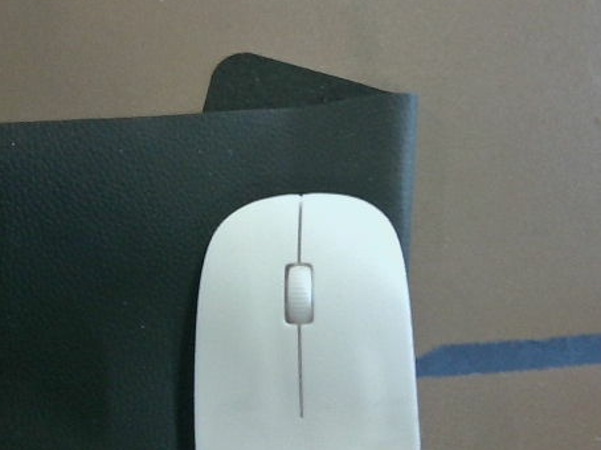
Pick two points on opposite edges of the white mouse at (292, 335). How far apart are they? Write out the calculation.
Actual size: about 5.5 cm
Edges: (196, 335), (411, 335)
Size in pixels = 411 - 196 = 215 px
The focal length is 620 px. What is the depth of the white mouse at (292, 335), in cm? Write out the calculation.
Distance from the camera = focal length * actual size / size in pixels = 620 * 5.5 / 215 = 15.9 cm
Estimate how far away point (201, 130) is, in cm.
18.2
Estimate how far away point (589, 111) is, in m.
0.20
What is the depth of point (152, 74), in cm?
18.4
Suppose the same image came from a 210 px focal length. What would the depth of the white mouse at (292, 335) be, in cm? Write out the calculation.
Distance from the camera = focal length * actual size / size in pixels = 210 * 5.5 / 215 = 5.4 cm
